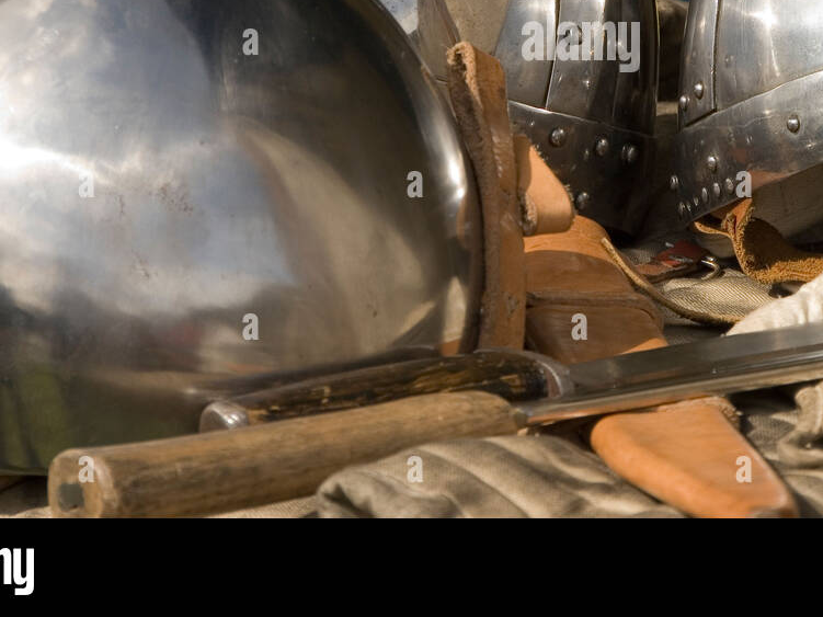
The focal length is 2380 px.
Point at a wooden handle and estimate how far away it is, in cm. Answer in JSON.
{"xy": [262, 456], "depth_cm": 78.1}
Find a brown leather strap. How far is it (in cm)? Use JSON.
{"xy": [493, 191], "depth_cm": 92.9}
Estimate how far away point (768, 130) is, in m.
1.082
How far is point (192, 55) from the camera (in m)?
0.854
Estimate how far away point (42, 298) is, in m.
0.838
